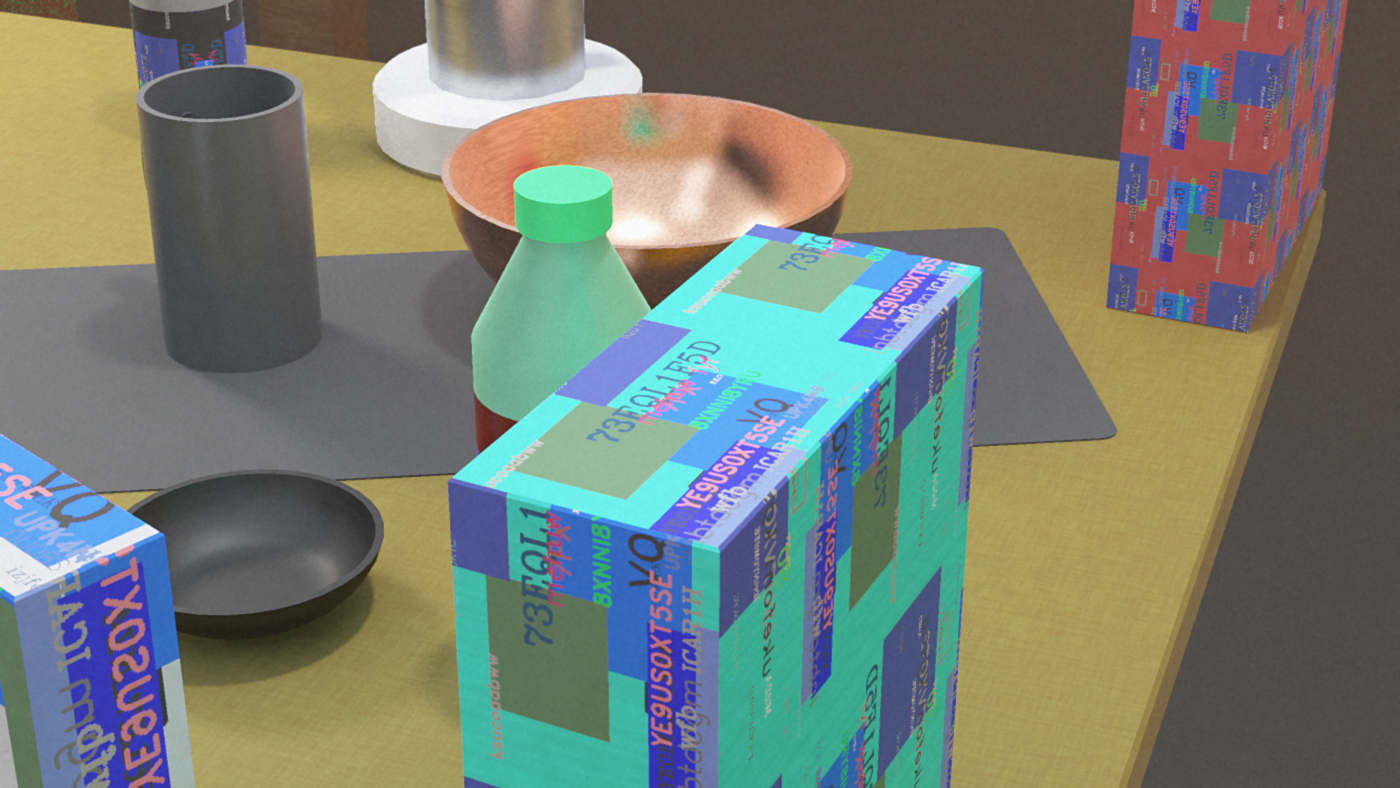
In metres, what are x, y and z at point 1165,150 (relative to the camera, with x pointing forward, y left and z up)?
(0.980, -0.196, 0.103)

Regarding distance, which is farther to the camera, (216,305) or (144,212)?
(144,212)

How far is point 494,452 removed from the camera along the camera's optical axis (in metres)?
0.512

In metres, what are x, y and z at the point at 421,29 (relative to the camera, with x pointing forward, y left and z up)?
(3.616, 0.433, 0.566)

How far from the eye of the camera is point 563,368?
707 millimetres

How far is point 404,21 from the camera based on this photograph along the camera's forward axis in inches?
143.69

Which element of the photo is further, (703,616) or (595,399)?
(595,399)

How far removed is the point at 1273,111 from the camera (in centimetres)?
95.4

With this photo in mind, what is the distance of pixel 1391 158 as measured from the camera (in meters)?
3.154

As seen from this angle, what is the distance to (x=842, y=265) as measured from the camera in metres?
0.600

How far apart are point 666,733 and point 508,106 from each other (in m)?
0.680

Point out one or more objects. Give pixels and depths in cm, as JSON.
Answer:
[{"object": "mug", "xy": [231, 216], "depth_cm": 93.1}]

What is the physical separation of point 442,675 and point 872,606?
23.9 centimetres

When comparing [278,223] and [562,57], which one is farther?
[562,57]

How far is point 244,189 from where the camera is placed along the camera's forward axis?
92.8cm

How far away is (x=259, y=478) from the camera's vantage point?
2.758 ft

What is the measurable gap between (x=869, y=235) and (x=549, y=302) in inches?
15.97

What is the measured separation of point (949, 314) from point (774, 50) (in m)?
2.997
